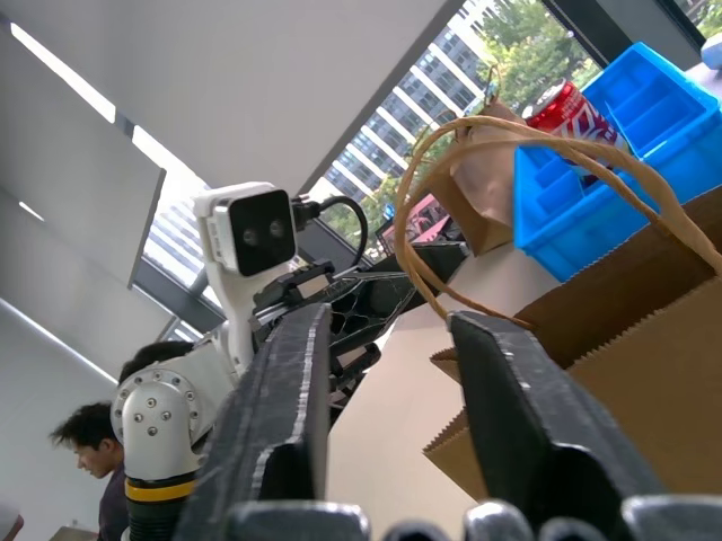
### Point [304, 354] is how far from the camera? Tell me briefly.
Somewhere near 73 millimeters.

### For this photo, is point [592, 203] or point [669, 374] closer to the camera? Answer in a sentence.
Point [669, 374] is nearer.

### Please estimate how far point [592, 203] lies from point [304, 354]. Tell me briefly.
Looks like 397 millimeters.

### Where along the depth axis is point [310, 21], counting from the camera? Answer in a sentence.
It's about 962 millimeters away.

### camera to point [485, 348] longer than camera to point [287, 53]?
no

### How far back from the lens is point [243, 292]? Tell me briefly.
Roughly 244 millimeters.

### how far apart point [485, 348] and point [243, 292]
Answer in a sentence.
My estimate is 184 millimeters.

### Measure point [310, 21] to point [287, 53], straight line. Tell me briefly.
Best guess: 98 millimeters.

